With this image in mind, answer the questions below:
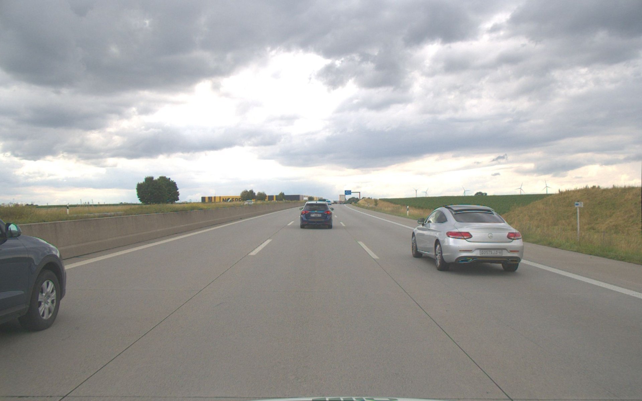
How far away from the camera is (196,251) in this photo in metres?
15.8

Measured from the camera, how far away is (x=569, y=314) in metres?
7.49

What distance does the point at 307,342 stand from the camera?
19.1ft

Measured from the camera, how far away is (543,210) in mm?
62642

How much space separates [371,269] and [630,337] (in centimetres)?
645

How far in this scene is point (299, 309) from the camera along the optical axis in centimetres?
756

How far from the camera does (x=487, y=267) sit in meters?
10.1

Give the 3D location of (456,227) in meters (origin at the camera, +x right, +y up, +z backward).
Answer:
(2.70, -0.60, -11.25)

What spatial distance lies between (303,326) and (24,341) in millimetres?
3064

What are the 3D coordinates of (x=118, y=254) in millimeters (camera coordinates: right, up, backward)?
(-5738, -1512, -14929)

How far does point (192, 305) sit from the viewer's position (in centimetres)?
791

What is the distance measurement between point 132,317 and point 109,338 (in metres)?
1.00

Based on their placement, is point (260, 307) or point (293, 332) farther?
point (260, 307)

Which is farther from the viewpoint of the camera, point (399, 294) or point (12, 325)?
point (399, 294)

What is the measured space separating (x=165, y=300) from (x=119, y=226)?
10.0m

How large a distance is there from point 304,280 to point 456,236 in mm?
3203

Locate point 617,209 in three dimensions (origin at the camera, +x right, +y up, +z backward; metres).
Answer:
(26.79, -1.02, -49.71)

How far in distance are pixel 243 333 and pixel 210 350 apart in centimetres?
62

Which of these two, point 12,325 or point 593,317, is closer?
point 12,325

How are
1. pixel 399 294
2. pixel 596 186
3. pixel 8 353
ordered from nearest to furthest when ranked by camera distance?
pixel 8 353, pixel 399 294, pixel 596 186

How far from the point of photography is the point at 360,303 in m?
8.11

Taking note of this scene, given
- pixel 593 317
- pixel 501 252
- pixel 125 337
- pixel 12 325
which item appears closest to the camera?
pixel 125 337

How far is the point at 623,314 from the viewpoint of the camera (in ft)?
24.4
